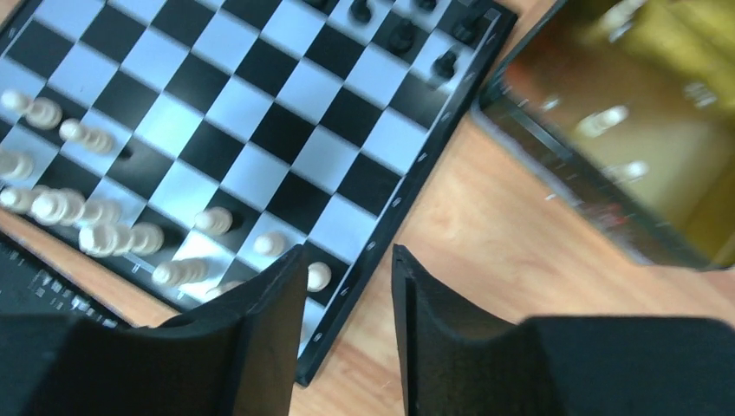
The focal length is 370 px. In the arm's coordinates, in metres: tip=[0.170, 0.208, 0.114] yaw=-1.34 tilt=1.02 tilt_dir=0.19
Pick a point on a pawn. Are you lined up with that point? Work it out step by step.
Pawn: pixel (320, 273)
Going straight down, the gripper lands at: (347, 257)
Gap right in the picture ~ -0.017 m
Gap up in the picture ~ -0.009 m
Picture right, in the arm's axes = (cos(yaw), sin(yaw)) = (cos(-1.34), sin(-1.34)) = (0.229, -0.973)
Picture up, in the arm's axes = (-sin(yaw), cos(yaw)) = (0.973, 0.229)
Move = gap right * picture right + gap up * picture up = -0.017 * (0.229, -0.973) + (-0.009) * (0.973, 0.229) = (-0.013, 0.014) m
Goal = tip + move = (0.170, 0.208) + (-0.013, 0.014) = (0.157, 0.222) m
Length of the move = sqrt((-0.013)**2 + 0.014**2) = 0.019 m
Lined up (within 0.02 m)? 0.019 < 0.02, so yes
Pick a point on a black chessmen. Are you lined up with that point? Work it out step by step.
Black chessmen: pixel (401, 39)
Going straight down, the gripper lands at: (347, 257)
Gap right in the picture ~ 0.034 m
Gap up in the picture ~ 0.140 m
Picture right, in the arm's axes = (cos(yaw), sin(yaw)) = (cos(-1.34), sin(-1.34)) = (0.229, -0.973)
Picture up, in the arm's axes = (-sin(yaw), cos(yaw)) = (0.973, 0.229)
Move = gap right * picture right + gap up * picture up = 0.034 * (0.229, -0.973) + 0.140 * (0.973, 0.229) = (0.144, -0.001) m
Goal = tip + move = (0.170, 0.208) + (0.144, -0.001) = (0.314, 0.207) m
Length of the move = sqrt(0.144**2 + (-0.001)**2) = 0.144 m
Lined up (within 0.02 m)? 0.144 >= 0.02, so no
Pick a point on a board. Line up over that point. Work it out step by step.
Board: pixel (282, 123)
Going straight down, the gripper lands at: (347, 257)
Gap right in the picture ~ -0.042 m
Gap up in the picture ~ 0.084 m
Picture right, in the arm's axes = (cos(yaw), sin(yaw)) = (cos(-1.34), sin(-1.34)) = (0.229, -0.973)
Picture up, in the arm's axes = (-sin(yaw), cos(yaw)) = (0.973, 0.229)
Move = gap right * picture right + gap up * picture up = -0.042 * (0.229, -0.973) + 0.084 * (0.973, 0.229) = (0.072, 0.060) m
Goal = tip + move = (0.170, 0.208) + (0.072, 0.060) = (0.242, 0.268) m
Length of the move = sqrt(0.072**2 + 0.060**2) = 0.094 m
Lined up already (within 0.02 m)? 0.094 >= 0.02, so no
